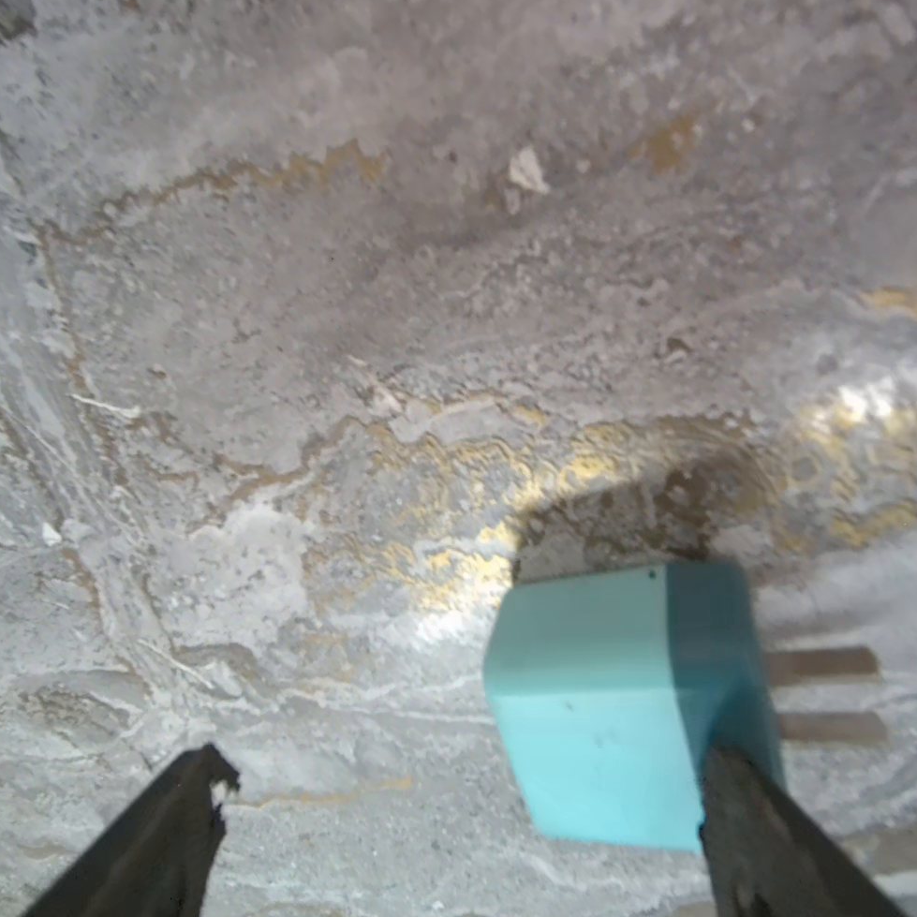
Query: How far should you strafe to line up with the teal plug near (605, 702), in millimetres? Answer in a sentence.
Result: The lateral offset of the teal plug near (605, 702) from the gripper fingertips is 21 mm right.
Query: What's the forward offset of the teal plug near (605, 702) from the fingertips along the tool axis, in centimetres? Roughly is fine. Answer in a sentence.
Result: Measured along the approach axis, the fingertips are short of the teal plug near (605, 702) by 1 cm.
